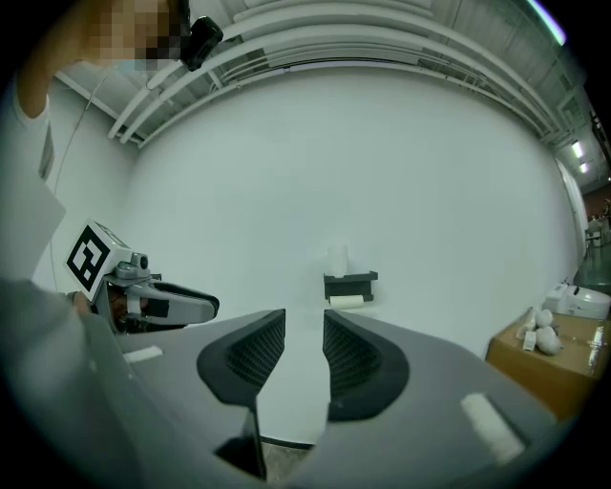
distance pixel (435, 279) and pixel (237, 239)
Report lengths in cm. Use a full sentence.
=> The distance from pixel (435, 279) to pixel (237, 239) is 79.7 centimetres.
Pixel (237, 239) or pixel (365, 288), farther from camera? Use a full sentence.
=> Depth comparison of pixel (237, 239) and pixel (365, 288): the farther is pixel (237, 239).
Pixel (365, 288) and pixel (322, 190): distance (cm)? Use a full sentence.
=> The actual distance between pixel (365, 288) and pixel (322, 190) is close to 39.3 centimetres.
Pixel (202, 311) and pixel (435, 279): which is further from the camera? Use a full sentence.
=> Looking at pixel (202, 311) and pixel (435, 279), the one further back is pixel (435, 279).
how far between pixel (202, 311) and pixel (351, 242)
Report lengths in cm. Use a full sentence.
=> The estimated distance from pixel (351, 242) to pixel (202, 311) is 46.5 centimetres.
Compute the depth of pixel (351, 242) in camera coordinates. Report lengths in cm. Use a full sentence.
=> Pixel (351, 242) appears at a camera distance of 49.5 centimetres.
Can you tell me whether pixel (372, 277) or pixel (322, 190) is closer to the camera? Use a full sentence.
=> Out of pixel (372, 277) and pixel (322, 190), closest to the camera is pixel (372, 277).
